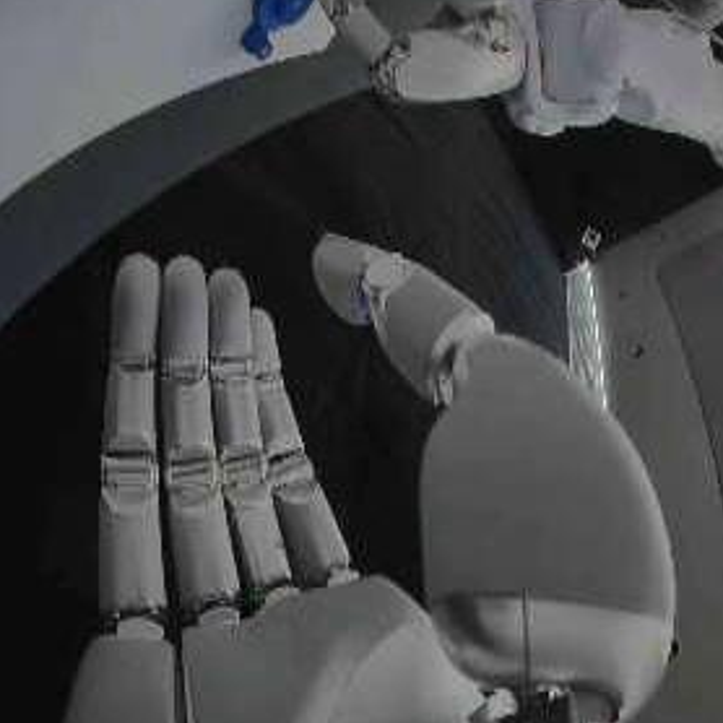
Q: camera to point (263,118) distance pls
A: That's 41.4 centimetres.
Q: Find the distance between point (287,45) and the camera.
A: It's about 29.7 centimetres away.
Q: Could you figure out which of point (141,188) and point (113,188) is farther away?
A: I'd go with point (141,188).
